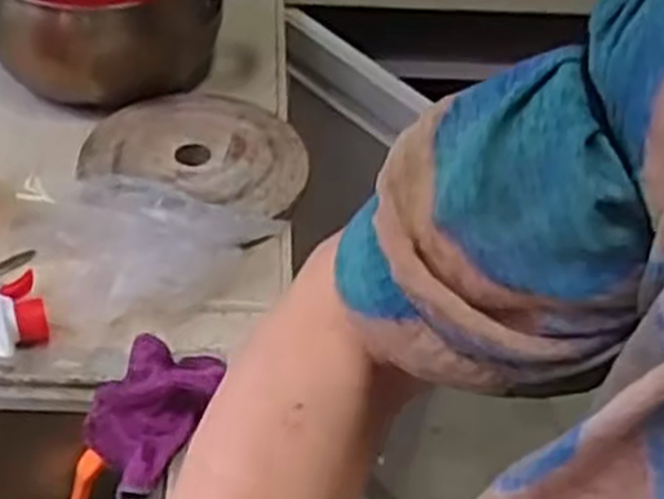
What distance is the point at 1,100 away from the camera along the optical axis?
3.177ft

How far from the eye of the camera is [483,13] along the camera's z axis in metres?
1.304

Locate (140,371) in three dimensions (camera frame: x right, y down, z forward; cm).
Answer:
(-13.8, 8.7, 66.3)

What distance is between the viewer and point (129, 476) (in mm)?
620

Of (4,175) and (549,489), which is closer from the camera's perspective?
(549,489)

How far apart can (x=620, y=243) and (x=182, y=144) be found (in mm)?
648

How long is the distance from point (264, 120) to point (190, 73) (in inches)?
5.39

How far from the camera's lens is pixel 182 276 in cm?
71.7

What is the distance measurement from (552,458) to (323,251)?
126mm

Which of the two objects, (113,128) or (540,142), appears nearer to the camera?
(540,142)

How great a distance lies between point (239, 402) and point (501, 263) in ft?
0.379

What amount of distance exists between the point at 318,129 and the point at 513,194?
3.269 feet

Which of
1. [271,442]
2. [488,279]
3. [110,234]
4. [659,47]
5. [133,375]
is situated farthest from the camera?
[110,234]

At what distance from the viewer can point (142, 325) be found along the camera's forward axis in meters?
0.726

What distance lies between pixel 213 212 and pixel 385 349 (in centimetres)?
47.7

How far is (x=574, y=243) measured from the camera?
282 mm

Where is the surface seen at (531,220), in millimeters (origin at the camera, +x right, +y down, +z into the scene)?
(59, -9, 290)

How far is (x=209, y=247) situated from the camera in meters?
0.729

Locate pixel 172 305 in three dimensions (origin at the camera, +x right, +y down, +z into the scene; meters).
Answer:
(-0.125, 0.044, 0.725)

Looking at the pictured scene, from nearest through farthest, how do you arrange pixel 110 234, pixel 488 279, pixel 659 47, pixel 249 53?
pixel 659 47 < pixel 488 279 < pixel 110 234 < pixel 249 53

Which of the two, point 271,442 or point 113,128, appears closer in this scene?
point 271,442

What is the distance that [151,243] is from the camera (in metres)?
0.719

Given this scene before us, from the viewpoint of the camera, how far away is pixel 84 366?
2.301ft
